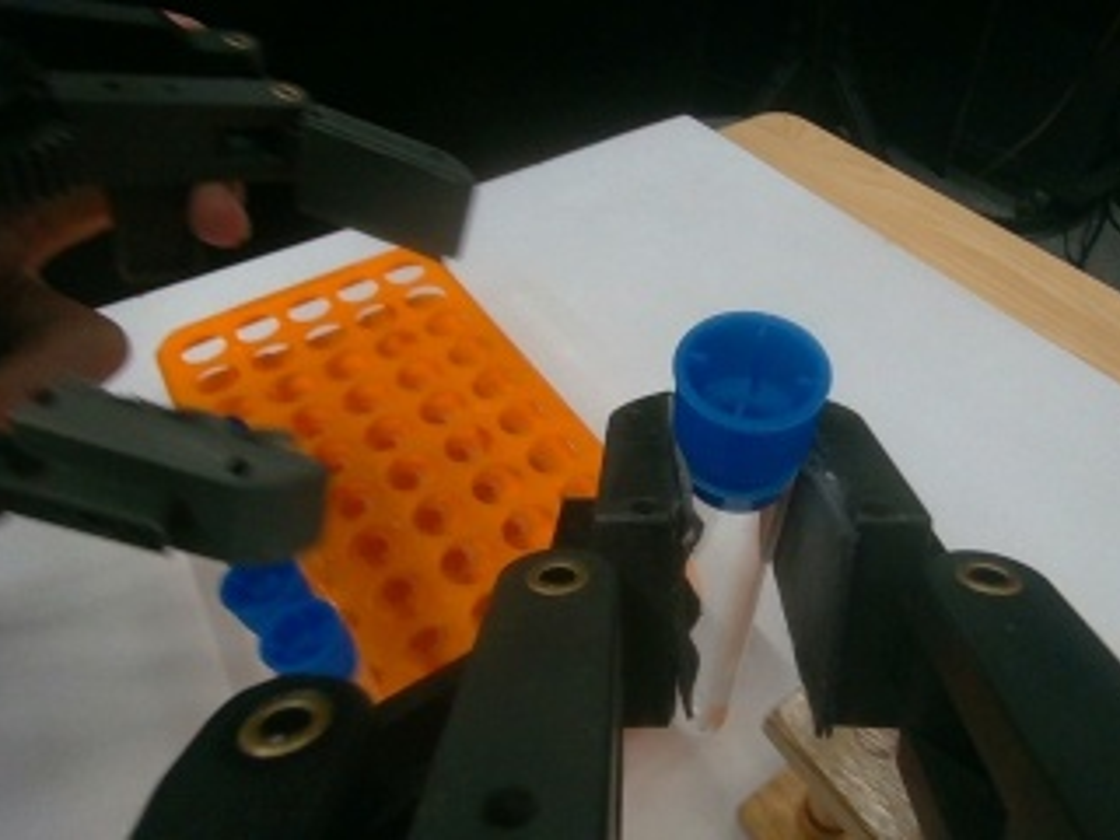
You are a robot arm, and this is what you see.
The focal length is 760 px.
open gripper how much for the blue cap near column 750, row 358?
1.2 cm
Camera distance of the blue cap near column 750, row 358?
6.9 cm
